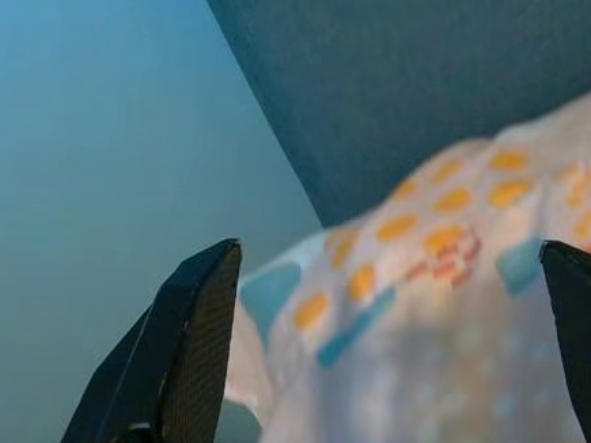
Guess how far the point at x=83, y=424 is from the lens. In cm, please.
7cm
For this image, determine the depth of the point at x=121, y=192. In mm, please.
414mm
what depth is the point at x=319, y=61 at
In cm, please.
28cm
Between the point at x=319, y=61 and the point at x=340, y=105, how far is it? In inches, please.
1in
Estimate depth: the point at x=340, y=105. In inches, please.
12in
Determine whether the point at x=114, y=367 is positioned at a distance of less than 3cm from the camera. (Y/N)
N
